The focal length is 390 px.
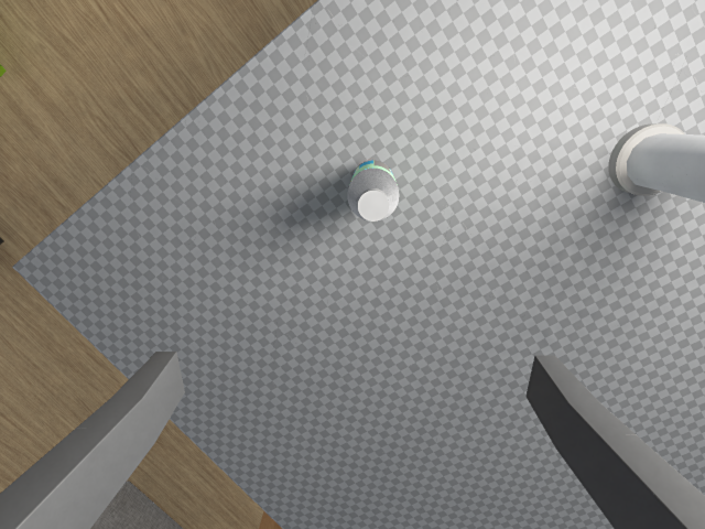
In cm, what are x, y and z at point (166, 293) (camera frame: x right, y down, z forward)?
(-29.5, 4.6, 61.8)

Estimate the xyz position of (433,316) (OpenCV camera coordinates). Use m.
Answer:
(0.127, 0.082, 0.609)

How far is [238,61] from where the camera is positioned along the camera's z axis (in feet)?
4.45

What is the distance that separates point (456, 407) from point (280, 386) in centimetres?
30.4

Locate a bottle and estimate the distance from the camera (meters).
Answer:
(372, 197), 0.370 meters

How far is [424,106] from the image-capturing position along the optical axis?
506 mm

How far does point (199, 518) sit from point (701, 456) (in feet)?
7.61

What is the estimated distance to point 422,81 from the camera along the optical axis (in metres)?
0.50

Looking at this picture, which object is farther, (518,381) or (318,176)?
(518,381)

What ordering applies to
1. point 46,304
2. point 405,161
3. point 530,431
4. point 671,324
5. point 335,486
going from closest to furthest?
point 405,161 → point 671,324 → point 530,431 → point 335,486 → point 46,304

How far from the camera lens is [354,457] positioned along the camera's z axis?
71.5 cm

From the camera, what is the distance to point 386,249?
575mm

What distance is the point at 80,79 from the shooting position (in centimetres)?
140.0

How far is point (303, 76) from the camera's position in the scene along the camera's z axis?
50.1cm

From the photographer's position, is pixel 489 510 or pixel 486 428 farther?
pixel 489 510

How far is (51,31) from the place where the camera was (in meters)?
1.35

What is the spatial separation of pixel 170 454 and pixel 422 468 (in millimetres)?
1765

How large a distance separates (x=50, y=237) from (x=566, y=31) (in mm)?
771
